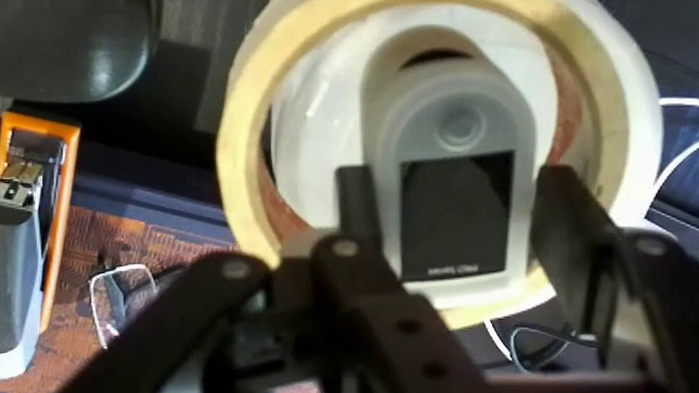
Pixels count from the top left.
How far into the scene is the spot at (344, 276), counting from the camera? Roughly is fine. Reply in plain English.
Estimated at 12 centimeters.
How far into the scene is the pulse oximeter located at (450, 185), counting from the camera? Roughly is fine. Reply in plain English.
Estimated at 16 centimeters.
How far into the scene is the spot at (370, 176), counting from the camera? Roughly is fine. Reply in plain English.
Estimated at 16 centimeters.
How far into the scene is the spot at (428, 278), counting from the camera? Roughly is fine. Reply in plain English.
Estimated at 17 centimeters.
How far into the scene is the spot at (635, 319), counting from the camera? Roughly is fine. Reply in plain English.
Estimated at 11 centimeters.
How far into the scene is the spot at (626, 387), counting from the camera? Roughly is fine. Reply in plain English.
Estimated at 10 centimeters.
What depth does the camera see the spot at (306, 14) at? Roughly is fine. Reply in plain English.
Looks like 15 centimeters.
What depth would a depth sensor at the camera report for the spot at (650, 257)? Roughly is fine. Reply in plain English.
13 centimeters or so.
